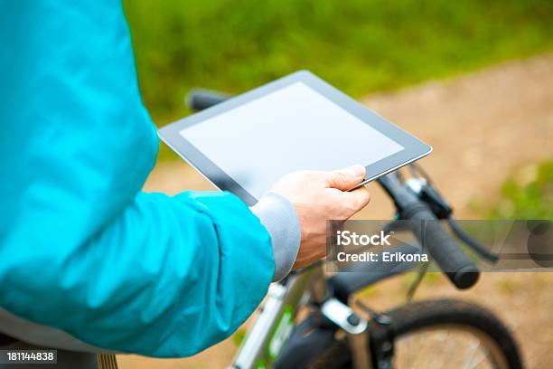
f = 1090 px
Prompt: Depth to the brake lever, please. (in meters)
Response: 1.342 m, roughly.

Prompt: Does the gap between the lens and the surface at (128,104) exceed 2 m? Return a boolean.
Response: false

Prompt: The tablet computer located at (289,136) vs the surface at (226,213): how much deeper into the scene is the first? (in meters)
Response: It's 0.176 m deeper.

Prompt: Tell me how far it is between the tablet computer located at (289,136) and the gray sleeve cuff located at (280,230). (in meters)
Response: Just about 0.178 m.

